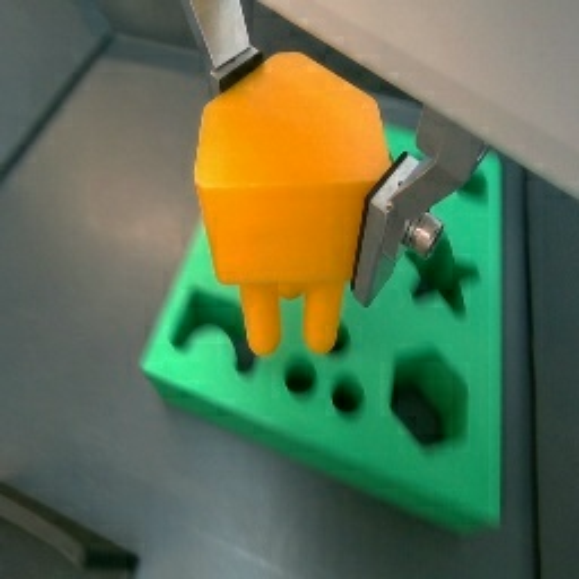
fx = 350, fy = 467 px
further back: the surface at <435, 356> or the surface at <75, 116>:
the surface at <75, 116>
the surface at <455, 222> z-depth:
11.1 inches
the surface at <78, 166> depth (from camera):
15.2 inches
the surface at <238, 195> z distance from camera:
4.5 inches
